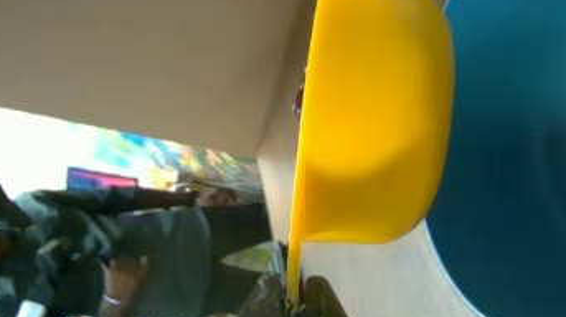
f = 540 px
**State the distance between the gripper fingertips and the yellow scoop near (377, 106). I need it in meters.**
About 0.038 m.

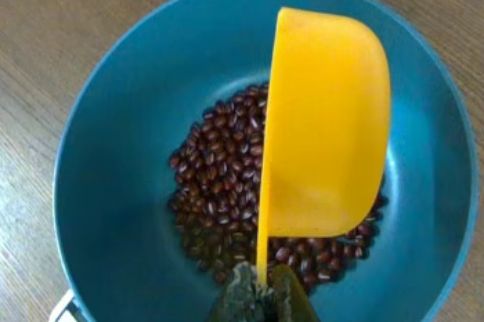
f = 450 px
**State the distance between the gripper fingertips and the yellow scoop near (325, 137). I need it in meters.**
About 0.035 m.

